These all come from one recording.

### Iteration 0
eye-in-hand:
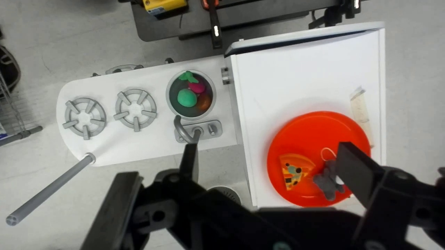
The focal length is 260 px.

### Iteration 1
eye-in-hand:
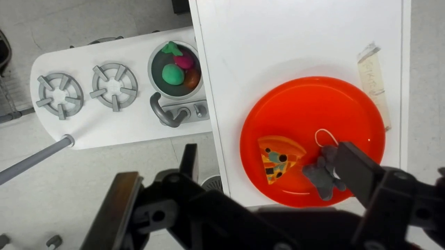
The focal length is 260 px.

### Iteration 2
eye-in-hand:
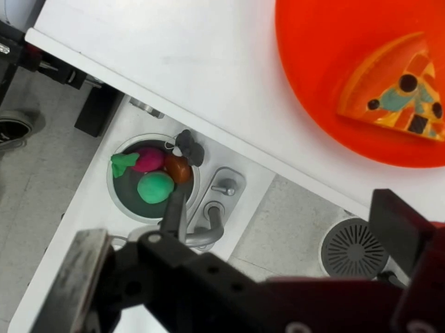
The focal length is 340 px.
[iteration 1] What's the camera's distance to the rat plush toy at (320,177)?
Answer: 33.1 cm.
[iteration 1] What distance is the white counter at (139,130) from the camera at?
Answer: 79.0 cm.
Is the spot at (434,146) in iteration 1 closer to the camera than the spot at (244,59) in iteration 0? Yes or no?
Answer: No.
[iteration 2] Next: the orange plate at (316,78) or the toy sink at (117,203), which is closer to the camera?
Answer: The orange plate.
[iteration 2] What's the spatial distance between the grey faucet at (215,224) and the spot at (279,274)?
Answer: 71.6 cm.
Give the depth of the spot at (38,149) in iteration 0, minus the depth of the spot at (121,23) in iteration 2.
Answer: 116.4 cm.
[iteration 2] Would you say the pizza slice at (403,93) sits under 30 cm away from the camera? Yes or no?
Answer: Yes.
